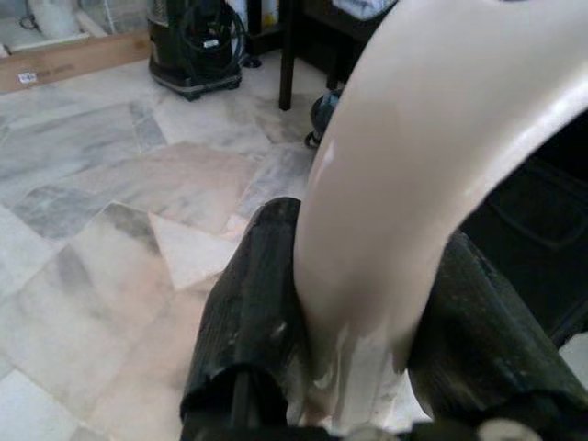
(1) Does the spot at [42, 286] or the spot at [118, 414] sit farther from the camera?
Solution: The spot at [42, 286]
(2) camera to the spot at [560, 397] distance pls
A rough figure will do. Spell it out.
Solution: Eight centimetres
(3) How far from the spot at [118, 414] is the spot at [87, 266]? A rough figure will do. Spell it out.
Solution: Thirty-five centimetres
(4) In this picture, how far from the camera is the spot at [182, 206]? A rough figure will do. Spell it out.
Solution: One hundred one centimetres
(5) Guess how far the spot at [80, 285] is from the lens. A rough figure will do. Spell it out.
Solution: Eighty-four centimetres
